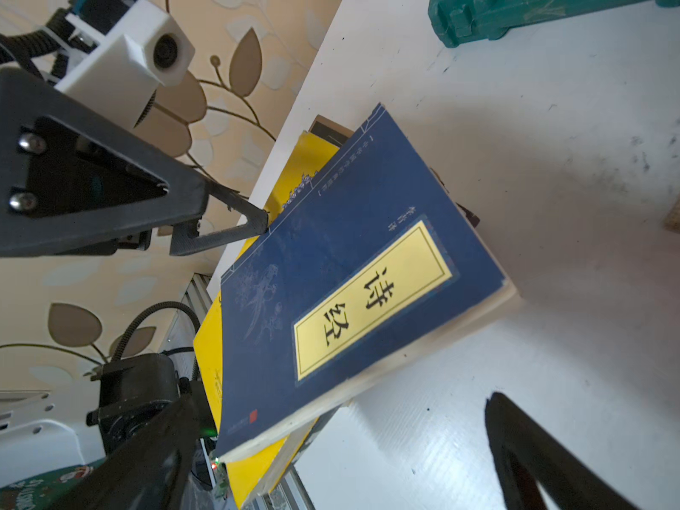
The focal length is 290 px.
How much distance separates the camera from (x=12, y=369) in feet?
1.680

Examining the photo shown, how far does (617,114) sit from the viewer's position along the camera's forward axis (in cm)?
19.8

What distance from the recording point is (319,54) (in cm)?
51.9

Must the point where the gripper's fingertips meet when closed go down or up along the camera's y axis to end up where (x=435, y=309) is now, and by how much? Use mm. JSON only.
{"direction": "up", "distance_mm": 31}

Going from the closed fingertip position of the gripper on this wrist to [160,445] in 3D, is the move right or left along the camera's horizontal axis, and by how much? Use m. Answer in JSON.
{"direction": "left", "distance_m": 0.047}

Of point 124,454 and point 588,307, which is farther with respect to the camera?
point 588,307

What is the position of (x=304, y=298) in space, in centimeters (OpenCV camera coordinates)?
(-2.0, 2.3, 16.1)

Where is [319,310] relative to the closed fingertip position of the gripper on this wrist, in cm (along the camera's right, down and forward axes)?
(-0.9, -2.2, 5.3)

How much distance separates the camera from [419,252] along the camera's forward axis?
4.64 inches

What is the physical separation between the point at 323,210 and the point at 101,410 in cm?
29.9

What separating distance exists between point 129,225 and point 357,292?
4.06 inches

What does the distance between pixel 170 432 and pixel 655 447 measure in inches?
8.92

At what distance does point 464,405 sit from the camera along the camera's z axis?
21.2cm

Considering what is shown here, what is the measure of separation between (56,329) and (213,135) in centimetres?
45.2

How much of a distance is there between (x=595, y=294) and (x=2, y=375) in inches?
33.56

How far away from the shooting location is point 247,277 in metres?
0.219

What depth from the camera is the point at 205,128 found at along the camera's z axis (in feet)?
1.785

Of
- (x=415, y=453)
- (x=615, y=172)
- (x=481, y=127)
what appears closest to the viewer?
(x=615, y=172)

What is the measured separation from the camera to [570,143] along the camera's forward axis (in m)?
0.213

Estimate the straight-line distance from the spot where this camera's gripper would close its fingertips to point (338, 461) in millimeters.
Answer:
212

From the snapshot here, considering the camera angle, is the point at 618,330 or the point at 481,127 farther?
the point at 481,127

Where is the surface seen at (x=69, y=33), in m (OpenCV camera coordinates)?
(-0.160, -0.121, 0.163)

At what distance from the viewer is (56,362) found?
1.795 feet

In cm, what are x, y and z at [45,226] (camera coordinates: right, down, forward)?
(-12.2, -1.1, 11.6)

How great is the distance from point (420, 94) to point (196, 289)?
541mm

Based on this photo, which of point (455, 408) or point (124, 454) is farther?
point (455, 408)

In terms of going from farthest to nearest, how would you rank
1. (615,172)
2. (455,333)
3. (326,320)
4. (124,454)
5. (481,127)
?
(481,127)
(615,172)
(326,320)
(455,333)
(124,454)
